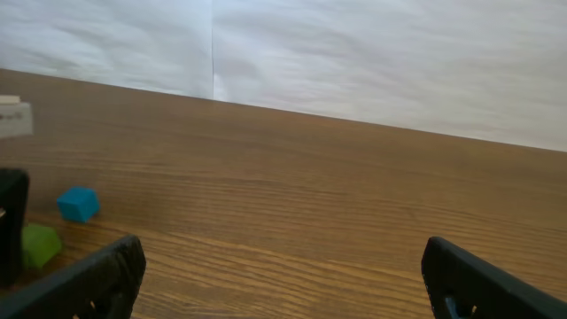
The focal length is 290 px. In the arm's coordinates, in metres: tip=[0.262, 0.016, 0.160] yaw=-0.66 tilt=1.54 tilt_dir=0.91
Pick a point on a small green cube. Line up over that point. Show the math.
Small green cube: at (42, 246)
Spot straight below the gripper: below the picture
Offset right in the picture ≈ -0.210 m
Offset up in the picture ≈ 0.116 m
Picture right, in the arm's axes = (cos(yaw), sin(yaw)) = (cos(-0.66), sin(-0.66)) = (0.790, -0.613)
Picture up, in the arm's axes = (-sin(yaw), cos(yaw)) = (0.613, 0.790)
Move = offset right × picture right + offset up × picture up = -0.210 × (0.790, -0.613) + 0.116 × (0.613, 0.790) = (-0.095, 0.220) m
Goal = tip + move = (0.262, 0.016) + (-0.095, 0.220) = (0.167, 0.236) m
Distance to move = √((-0.095)² + 0.220²) = 0.240 m
Already lined up (within 0.02 m)? 0.240 ≥ 0.02, so no
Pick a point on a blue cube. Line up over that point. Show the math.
Blue cube: at (77, 202)
Spot straight below the gripper: below the picture
Offset right in the picture ≈ -0.213 m
Offset up in the picture ≈ 0.173 m
Picture right, in the arm's axes = (cos(yaw), sin(yaw)) = (cos(-0.66), sin(-0.66)) = (0.790, -0.613)
Picture up, in the arm's axes = (-sin(yaw), cos(yaw)) = (0.613, 0.790)
Move = offset right × picture right + offset up × picture up = -0.213 × (0.790, -0.613) + 0.173 × (0.613, 0.790) = (-0.062, 0.267) m
Goal = tip + move = (0.262, 0.016) + (-0.062, 0.267) = (0.200, 0.283) m
Distance to move = √((-0.062)² + 0.267²) = 0.274 m
Already lined up (within 0.02 m)? 0.274 ≥ 0.02, so no
